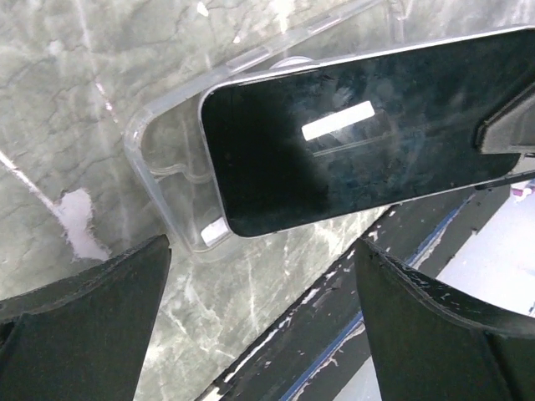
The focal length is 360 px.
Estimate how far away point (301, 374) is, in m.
0.252
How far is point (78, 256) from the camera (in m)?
0.135
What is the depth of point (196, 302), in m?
0.177
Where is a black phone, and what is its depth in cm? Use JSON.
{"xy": [341, 134], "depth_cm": 14.8}
